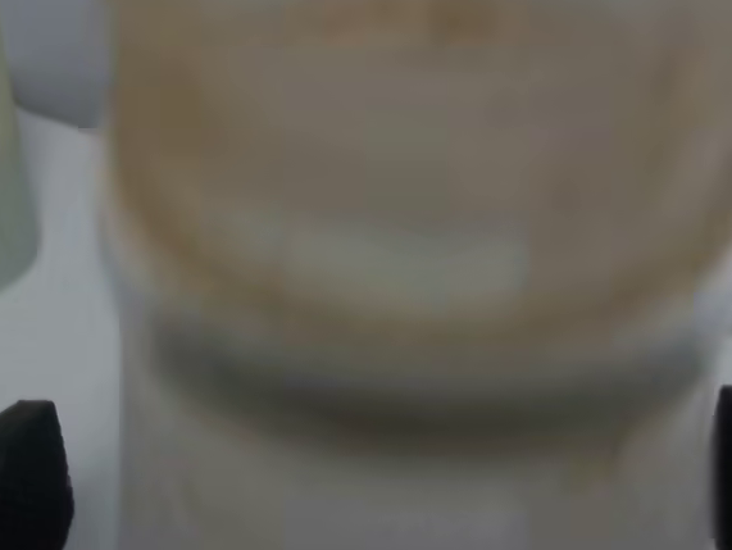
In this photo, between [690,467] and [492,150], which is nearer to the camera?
[690,467]

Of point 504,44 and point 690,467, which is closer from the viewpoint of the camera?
point 690,467

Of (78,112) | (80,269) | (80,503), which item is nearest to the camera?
(80,503)

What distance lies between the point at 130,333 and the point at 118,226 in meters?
0.07

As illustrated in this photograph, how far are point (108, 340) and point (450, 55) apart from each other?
0.16 meters

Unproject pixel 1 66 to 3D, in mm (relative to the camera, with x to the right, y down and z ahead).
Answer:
(-112, -64, 240)

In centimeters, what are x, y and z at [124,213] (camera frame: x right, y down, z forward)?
(-9.2, -2.3, 29.5)

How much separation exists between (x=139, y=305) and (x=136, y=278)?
1.6 cm

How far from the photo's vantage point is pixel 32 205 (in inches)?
11.02

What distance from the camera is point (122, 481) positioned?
19.6 centimetres

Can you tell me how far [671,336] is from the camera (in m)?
0.24

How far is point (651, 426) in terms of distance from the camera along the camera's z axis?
21.2 centimetres

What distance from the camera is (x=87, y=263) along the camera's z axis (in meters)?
0.27

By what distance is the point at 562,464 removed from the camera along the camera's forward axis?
0.651 feet

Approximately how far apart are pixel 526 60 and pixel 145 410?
0.19 meters

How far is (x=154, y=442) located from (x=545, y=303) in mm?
126

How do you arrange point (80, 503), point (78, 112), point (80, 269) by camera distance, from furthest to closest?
point (78, 112), point (80, 269), point (80, 503)

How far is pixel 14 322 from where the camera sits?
24.5 cm

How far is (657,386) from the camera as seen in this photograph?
224mm

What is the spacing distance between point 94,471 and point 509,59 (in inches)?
8.01

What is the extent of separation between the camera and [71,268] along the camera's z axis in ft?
0.88

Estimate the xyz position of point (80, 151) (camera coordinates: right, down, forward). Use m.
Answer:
(-0.121, -0.052, 0.329)

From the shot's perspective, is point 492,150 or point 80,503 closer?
point 80,503
